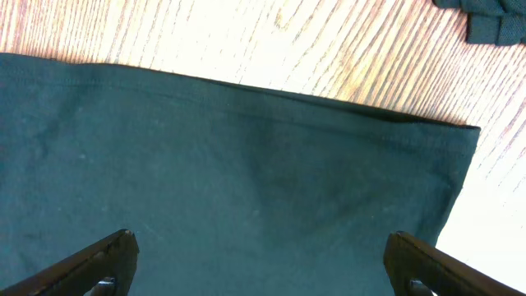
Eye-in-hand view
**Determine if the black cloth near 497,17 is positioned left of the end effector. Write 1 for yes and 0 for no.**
0

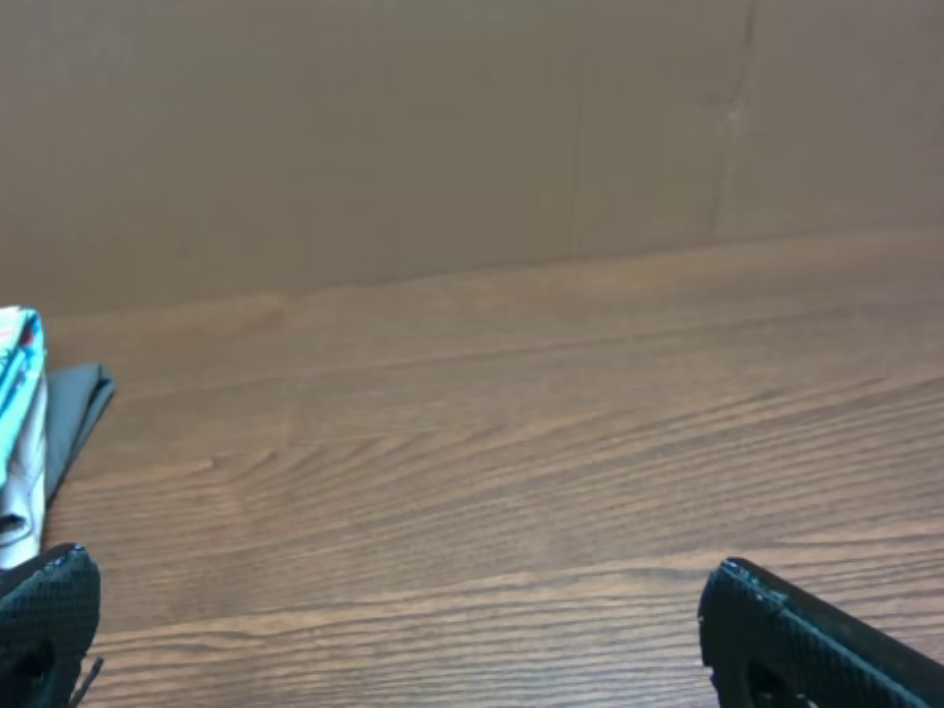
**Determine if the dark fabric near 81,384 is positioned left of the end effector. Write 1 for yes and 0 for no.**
1

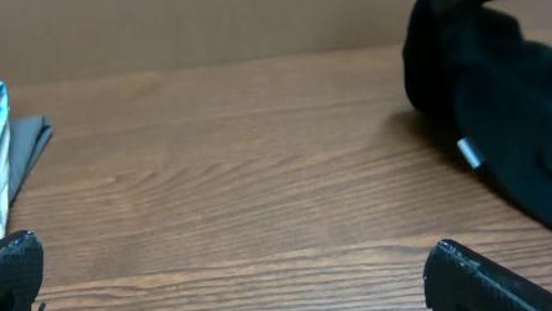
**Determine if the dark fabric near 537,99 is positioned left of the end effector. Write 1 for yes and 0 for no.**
0

